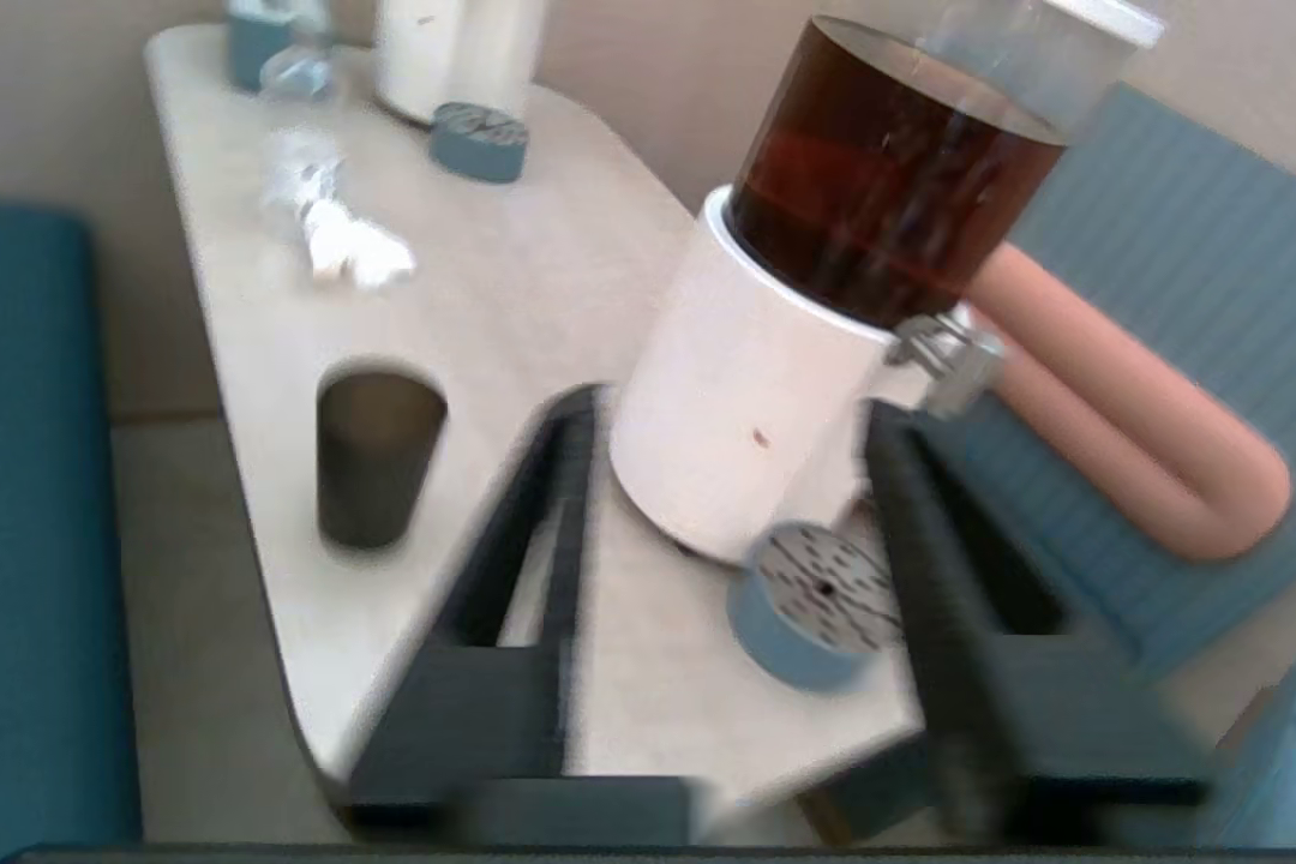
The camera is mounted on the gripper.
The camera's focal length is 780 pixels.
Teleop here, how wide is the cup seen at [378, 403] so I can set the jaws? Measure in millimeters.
67 millimeters
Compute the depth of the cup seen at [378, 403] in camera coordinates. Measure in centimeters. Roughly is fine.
48 centimeters
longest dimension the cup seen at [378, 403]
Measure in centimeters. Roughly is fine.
12 centimeters
